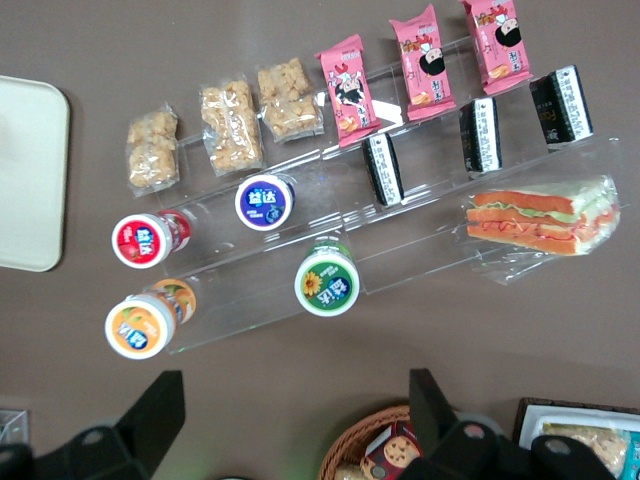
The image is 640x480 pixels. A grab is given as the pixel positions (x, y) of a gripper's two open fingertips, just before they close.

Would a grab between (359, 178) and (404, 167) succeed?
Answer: Yes

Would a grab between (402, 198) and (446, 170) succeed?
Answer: No

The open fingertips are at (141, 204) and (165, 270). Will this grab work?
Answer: Yes

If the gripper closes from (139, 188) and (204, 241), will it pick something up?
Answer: No

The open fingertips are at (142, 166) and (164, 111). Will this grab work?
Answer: No

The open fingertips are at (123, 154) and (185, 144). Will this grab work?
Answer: Yes

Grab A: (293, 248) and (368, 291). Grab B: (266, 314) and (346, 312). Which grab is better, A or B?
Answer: A

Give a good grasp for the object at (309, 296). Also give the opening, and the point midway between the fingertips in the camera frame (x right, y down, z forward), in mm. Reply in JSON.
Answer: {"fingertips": [[286, 275], [367, 278]], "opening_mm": 75, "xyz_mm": [2, 33, 355]}

